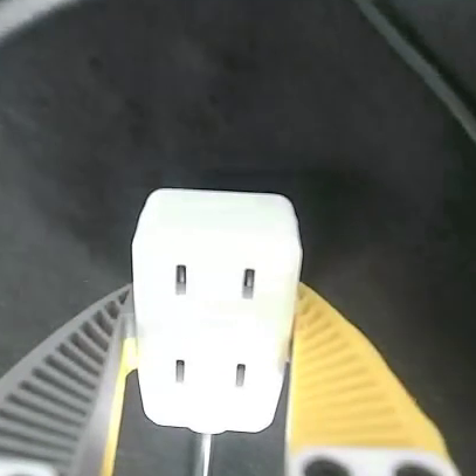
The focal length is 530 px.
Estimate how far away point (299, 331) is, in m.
0.108
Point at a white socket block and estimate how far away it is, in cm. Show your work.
Location: (216, 255)
Edges: (135, 308), (293, 316)
Size in the image = sqrt((293 - 135)**2 + (316 - 308)**2) = 158 px
True size ~ 3.2 cm
Depth = focal length * true size / size in the image = 530 * 3.2 / 158 = 10.7 cm
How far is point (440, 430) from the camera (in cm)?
13.8
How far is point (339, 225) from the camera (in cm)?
12.2
